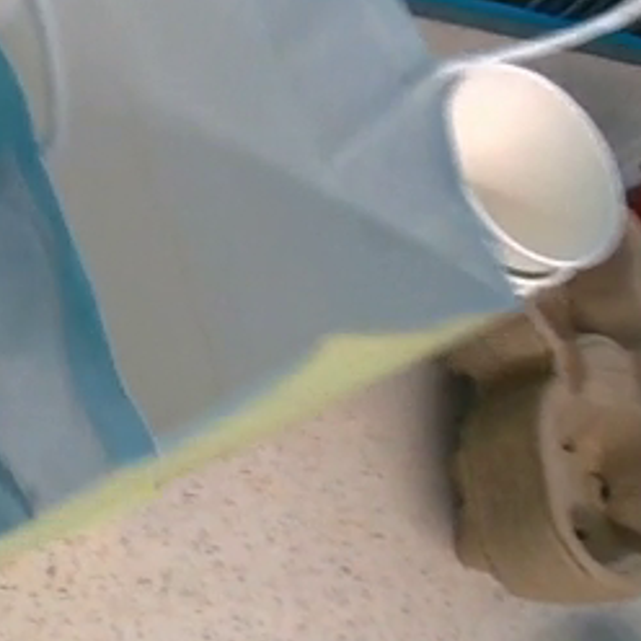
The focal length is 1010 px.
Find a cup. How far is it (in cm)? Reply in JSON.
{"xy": [533, 161], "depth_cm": 42.7}
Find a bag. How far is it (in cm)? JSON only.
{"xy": [109, 192], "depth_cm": 41.0}
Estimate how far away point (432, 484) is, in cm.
55.0
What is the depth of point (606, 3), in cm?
78.5
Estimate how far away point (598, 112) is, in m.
0.753
